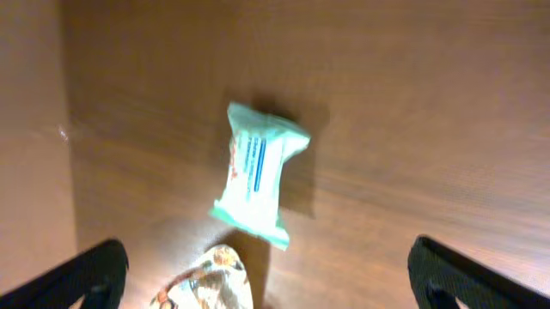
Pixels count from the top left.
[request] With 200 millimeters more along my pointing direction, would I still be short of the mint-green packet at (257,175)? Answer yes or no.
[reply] No
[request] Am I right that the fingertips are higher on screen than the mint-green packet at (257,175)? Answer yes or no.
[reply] No
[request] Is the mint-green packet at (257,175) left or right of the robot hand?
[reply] Left
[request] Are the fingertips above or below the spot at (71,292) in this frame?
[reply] Above
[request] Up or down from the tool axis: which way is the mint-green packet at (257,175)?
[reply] Down
